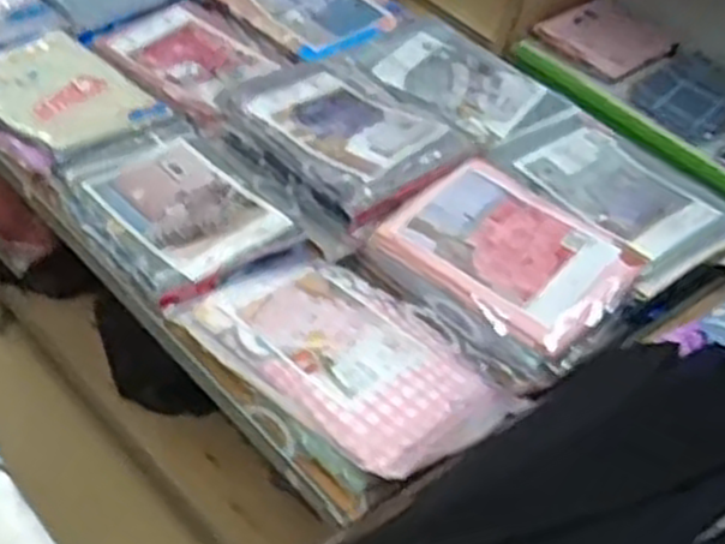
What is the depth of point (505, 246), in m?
1.36
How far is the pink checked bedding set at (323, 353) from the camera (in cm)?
131.7
